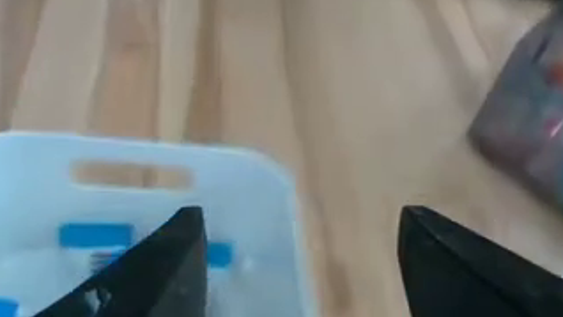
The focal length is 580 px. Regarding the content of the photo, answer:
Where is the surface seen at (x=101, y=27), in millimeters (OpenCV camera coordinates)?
(-130, -95, 410)

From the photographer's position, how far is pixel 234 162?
0.854ft

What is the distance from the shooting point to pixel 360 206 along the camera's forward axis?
14.40 inches

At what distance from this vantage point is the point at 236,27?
45.2 cm

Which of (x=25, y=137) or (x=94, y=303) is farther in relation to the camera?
(x=25, y=137)

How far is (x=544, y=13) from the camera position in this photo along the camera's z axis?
60.4 centimetres

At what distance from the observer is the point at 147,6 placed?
439 millimetres

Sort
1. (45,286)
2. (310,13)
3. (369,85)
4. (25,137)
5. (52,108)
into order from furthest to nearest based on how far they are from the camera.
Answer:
(310,13) → (369,85) → (52,108) → (45,286) → (25,137)

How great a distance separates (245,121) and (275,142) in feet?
0.083

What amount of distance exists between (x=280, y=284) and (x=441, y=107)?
259 millimetres

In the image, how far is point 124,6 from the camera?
43.1 centimetres

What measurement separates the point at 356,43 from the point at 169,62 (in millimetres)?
164

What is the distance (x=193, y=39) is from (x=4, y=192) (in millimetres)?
217

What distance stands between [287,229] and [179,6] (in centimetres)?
26.5

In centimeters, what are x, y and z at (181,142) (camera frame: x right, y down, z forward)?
(-6.3, -1.0, 36.0)

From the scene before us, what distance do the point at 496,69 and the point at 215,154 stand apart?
34.2 cm

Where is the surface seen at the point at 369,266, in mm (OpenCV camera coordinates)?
(50, 62, 337)

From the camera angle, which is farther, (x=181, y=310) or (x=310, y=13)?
(x=310, y=13)

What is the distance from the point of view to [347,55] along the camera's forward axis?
0.465 meters

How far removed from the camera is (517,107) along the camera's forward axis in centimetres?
39.1

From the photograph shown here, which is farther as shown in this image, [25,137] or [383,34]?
[383,34]

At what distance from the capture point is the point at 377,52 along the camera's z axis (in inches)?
18.91

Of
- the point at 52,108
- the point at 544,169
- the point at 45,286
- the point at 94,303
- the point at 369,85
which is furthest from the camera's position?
the point at 369,85
